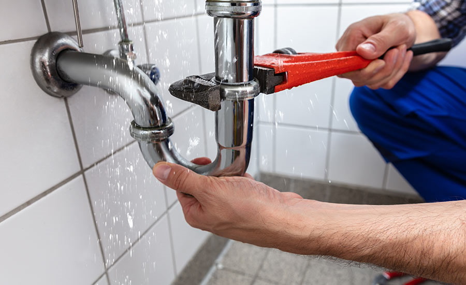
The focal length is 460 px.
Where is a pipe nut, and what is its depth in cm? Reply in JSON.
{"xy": [151, 132], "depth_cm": 52.9}
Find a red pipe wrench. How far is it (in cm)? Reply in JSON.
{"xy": [318, 65], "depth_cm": 59.3}
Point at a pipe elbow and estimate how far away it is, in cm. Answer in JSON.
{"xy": [115, 83], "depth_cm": 51.3}
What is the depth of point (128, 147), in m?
0.68
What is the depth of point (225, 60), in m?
0.50
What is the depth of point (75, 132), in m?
0.57
